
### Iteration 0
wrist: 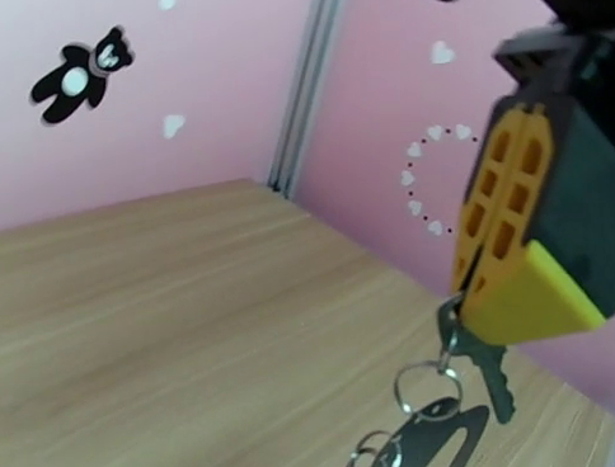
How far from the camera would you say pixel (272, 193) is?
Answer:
roughly 0.870 m
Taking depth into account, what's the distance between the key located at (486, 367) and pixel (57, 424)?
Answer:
roughly 0.347 m
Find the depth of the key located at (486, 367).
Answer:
roughly 0.153 m

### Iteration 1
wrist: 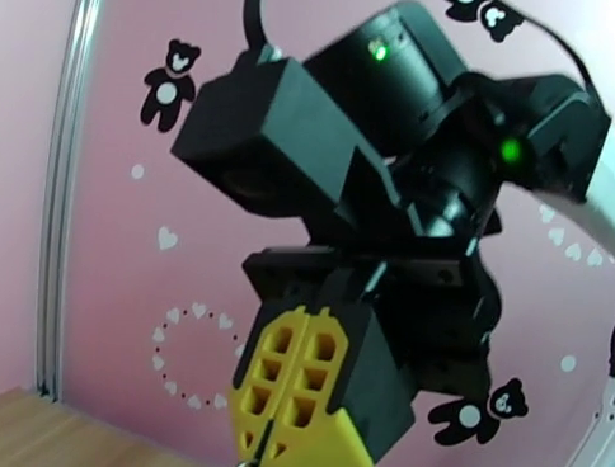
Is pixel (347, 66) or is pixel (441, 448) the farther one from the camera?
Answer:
pixel (441, 448)
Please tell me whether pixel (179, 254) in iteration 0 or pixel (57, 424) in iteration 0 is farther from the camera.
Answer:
pixel (179, 254) in iteration 0
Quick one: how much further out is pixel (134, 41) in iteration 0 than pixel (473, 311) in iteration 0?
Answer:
roughly 0.486 m
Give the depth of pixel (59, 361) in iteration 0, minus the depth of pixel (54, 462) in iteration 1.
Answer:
-0.196 m
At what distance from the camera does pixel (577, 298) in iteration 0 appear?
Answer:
roughly 0.121 m
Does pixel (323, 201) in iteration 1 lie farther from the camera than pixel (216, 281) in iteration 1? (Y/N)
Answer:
N
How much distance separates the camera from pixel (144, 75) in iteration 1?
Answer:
roughly 0.796 m
